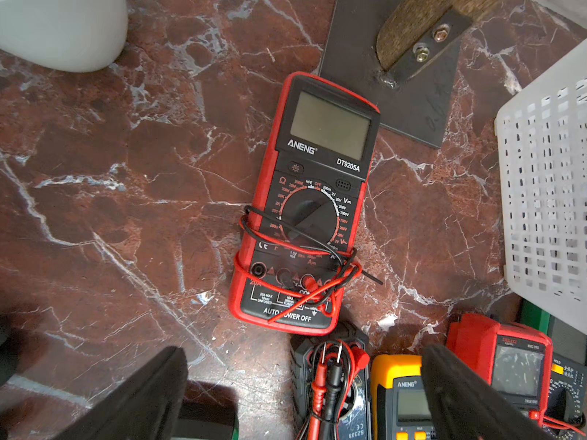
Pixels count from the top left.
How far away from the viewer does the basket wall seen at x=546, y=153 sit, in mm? Depth: 210 millimeters.
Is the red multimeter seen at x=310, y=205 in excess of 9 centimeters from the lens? yes
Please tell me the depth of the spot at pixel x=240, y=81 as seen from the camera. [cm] Roughly 21.2 centimeters from the viewpoint.
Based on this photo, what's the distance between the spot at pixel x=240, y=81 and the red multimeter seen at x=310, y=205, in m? Somewhere around 0.118 meters.
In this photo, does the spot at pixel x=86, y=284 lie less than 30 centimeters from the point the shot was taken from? yes
